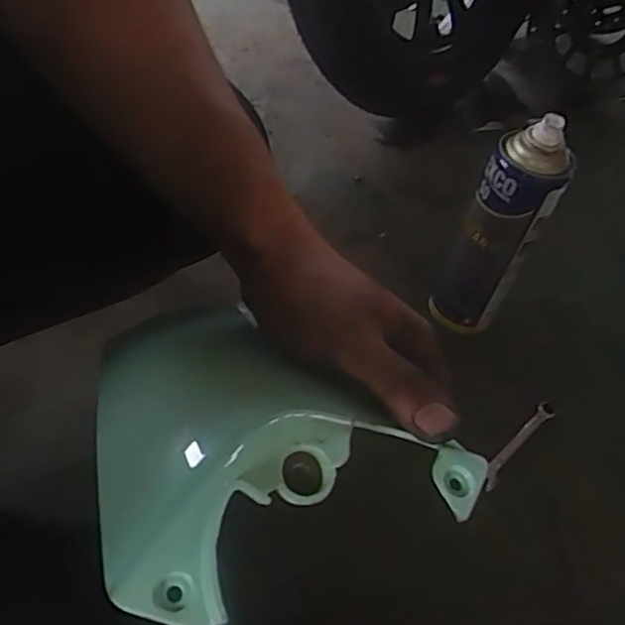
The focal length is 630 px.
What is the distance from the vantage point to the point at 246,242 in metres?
0.301

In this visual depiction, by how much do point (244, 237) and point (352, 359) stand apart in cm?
8.2

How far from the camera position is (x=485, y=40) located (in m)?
0.882

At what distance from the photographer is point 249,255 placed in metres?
0.302

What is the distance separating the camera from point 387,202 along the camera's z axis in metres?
0.709

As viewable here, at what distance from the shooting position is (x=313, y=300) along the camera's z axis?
0.280 meters

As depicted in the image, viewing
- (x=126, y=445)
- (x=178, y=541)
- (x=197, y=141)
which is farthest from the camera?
(x=197, y=141)

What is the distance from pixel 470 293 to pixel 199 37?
378mm

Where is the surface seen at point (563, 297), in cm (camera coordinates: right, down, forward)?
(36.5, -2.2, 91.4)

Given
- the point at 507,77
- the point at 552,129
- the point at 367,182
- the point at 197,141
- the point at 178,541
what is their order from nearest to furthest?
the point at 178,541 → the point at 197,141 → the point at 552,129 → the point at 367,182 → the point at 507,77

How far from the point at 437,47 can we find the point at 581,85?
23.5cm

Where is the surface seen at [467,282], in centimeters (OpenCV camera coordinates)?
(15.4, -3.0, 62.3)

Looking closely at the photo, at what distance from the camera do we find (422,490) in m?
0.516

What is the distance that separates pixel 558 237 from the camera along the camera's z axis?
100.4 centimetres

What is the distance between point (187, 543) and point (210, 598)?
19mm

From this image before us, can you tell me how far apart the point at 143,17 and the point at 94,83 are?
1.63 inches

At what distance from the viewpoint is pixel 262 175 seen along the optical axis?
0.302m

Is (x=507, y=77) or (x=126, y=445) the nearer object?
(x=126, y=445)

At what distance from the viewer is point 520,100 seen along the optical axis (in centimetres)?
90.9

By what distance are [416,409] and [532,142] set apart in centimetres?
31.6

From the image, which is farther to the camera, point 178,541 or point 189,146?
point 189,146

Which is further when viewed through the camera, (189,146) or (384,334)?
(189,146)

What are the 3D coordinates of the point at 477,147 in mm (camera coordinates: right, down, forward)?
(224, -224, 852)
